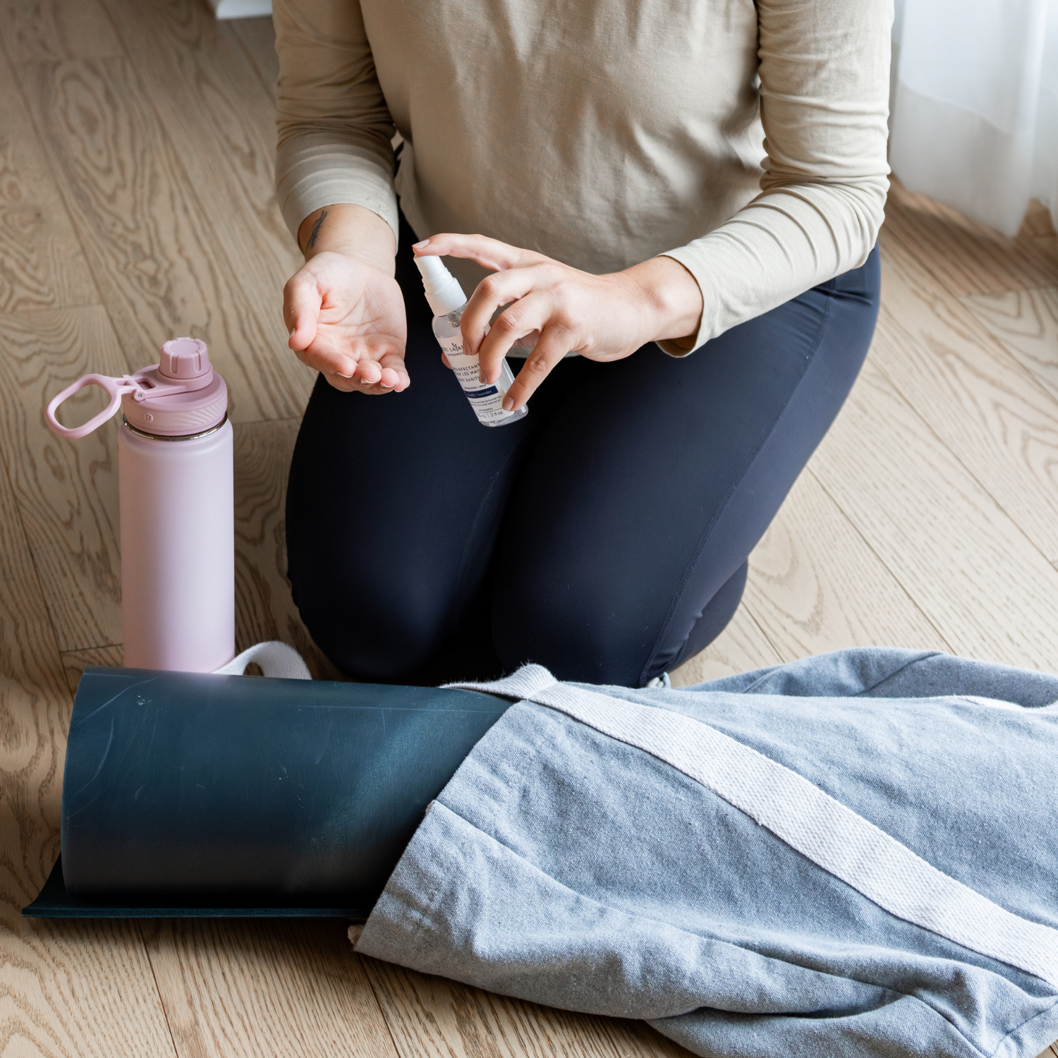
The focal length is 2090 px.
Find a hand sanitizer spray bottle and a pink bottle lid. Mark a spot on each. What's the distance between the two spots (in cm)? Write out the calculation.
Hand sanitizer spray bottle: at (453, 345), depth: about 137.4 cm
Pink bottle lid: at (156, 395), depth: about 140.5 cm
Offset across the image: about 20.3 cm
Depth offset = 140.5 - 137.4 = 3.1 cm
Total distance = sqrt(offset across the image^2 + depth offset^2) = sqrt(20.3^2 + 3.1^2) = 20.5 cm
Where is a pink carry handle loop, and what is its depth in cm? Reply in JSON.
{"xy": [96, 420], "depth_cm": 140.6}
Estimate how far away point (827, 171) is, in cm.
147.8
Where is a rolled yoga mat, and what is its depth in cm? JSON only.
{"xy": [247, 791], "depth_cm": 131.8}
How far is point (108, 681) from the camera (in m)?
1.360
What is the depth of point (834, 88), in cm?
144.3
